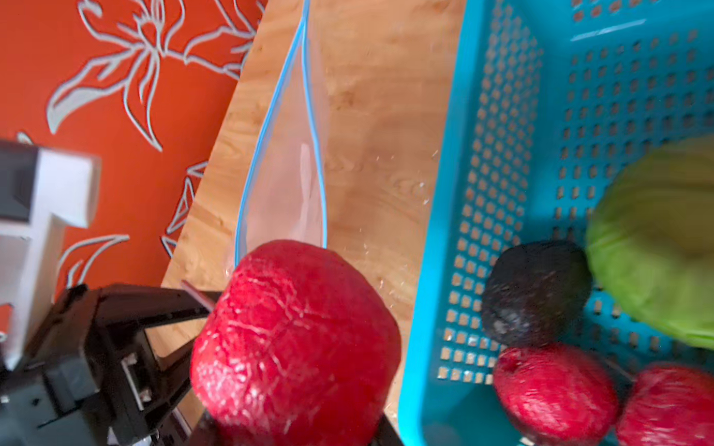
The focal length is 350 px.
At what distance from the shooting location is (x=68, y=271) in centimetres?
51.6

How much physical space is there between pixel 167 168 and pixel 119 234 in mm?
145

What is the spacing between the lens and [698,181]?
0.194 metres

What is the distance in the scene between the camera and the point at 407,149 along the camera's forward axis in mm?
387

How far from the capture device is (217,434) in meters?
0.079

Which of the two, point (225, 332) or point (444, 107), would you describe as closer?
point (225, 332)

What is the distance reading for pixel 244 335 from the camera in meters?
0.078

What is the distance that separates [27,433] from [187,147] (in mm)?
597

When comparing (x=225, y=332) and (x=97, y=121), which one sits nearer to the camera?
(x=225, y=332)

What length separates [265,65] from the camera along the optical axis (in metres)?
0.585

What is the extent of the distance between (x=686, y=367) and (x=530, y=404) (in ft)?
0.241

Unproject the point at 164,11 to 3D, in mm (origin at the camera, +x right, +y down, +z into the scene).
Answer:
(-332, -342, 545)

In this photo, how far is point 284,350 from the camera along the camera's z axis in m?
0.076

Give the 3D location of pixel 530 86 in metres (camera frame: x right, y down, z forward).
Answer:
(0.131, -0.100, 0.302)

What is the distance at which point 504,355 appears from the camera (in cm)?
25.1

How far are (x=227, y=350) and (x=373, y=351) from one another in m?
0.034

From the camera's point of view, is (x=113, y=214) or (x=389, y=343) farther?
(x=113, y=214)

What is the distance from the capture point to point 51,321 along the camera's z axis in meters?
0.148

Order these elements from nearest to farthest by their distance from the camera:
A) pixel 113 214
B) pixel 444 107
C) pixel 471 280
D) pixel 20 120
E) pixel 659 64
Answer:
pixel 471 280, pixel 659 64, pixel 444 107, pixel 20 120, pixel 113 214

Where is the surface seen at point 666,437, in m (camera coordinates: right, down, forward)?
(0.142, 0.095, 0.195)

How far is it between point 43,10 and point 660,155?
68.6 centimetres

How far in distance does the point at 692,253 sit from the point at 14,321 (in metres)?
0.304

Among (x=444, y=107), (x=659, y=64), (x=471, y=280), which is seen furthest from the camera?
(x=444, y=107)
